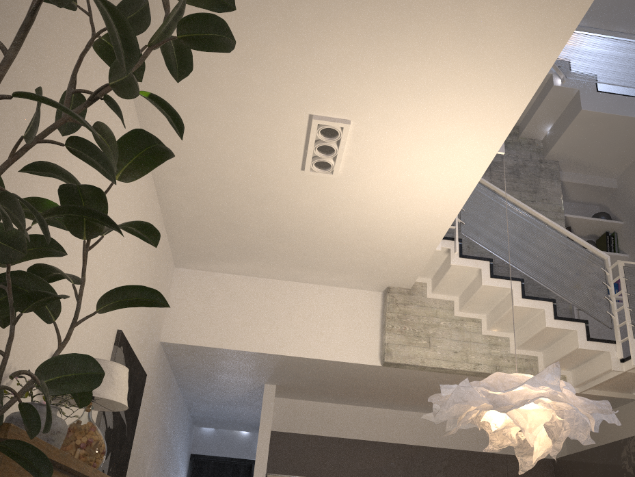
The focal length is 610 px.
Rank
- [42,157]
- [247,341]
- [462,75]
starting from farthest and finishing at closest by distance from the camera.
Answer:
1. [247,341]
2. [462,75]
3. [42,157]

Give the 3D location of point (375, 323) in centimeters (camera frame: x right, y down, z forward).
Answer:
(61, 90, 635)

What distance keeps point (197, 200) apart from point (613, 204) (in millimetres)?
5306

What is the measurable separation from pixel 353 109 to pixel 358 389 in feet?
13.3

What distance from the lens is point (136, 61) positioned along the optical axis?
120cm

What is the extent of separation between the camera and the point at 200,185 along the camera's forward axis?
4.94 metres

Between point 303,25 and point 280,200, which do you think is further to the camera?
point 280,200

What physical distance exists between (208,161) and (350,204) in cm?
119

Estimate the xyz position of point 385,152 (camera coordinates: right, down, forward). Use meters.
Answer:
(0.48, -0.61, 4.33)

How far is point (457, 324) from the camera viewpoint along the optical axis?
6243 millimetres

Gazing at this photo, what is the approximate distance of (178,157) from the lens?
462 centimetres

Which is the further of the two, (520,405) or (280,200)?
(280,200)

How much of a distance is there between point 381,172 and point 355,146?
0.36 meters

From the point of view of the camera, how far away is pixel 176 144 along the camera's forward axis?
4.47 m

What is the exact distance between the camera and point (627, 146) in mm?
7034

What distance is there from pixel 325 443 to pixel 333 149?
166 inches

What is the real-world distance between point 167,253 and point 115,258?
182 cm

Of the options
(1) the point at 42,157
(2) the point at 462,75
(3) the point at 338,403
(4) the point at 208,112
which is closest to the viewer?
(1) the point at 42,157

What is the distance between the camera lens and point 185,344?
6025 millimetres

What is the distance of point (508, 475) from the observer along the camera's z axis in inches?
285

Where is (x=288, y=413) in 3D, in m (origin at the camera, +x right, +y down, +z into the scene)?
(-0.38, 2.24, 7.65)

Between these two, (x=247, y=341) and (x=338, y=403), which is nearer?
(x=247, y=341)

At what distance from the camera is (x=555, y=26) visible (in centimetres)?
325
